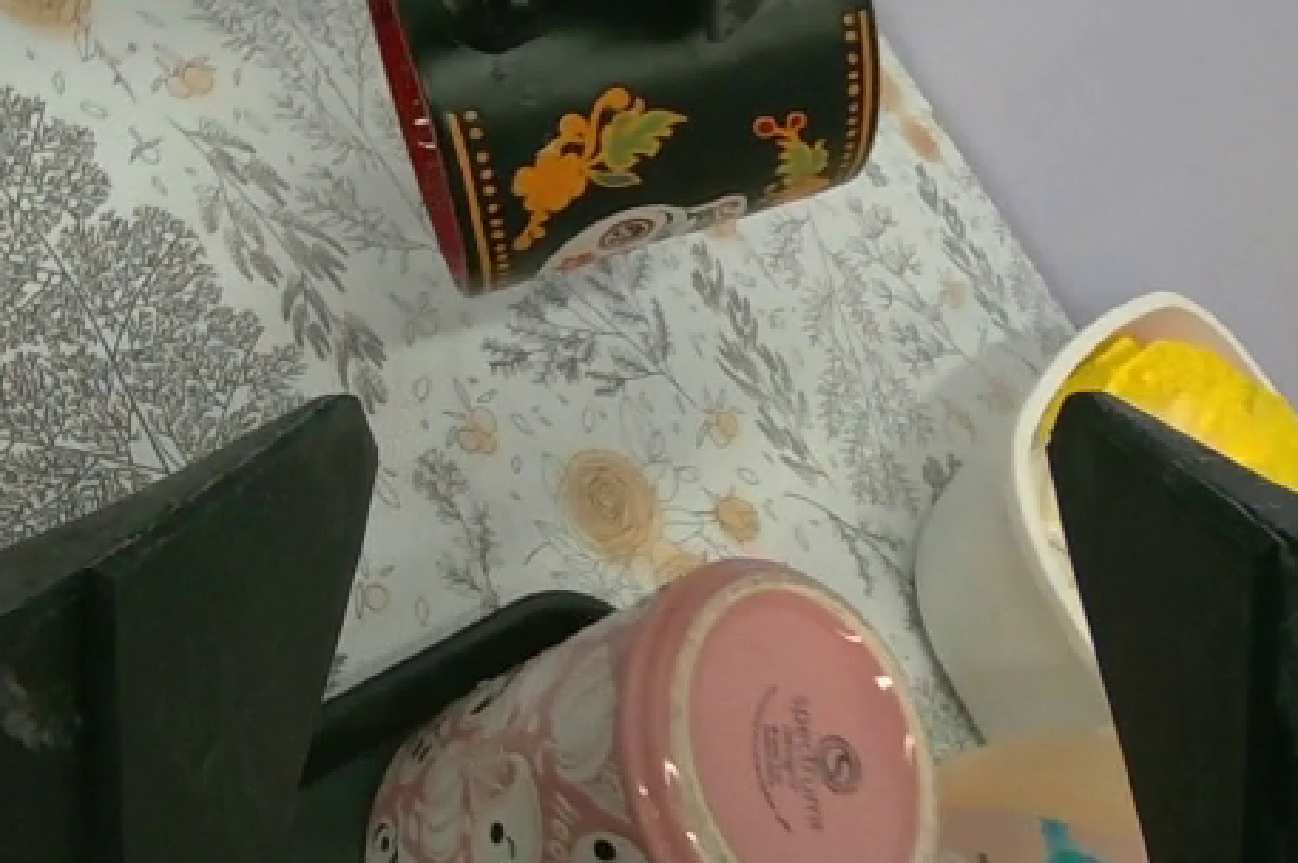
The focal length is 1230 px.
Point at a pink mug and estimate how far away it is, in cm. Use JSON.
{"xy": [666, 787], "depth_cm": 22.8}
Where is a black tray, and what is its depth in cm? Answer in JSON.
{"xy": [373, 716], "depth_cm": 30.7}
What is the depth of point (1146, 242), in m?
0.662
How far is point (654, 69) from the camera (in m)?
0.285
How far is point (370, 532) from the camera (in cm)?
34.8
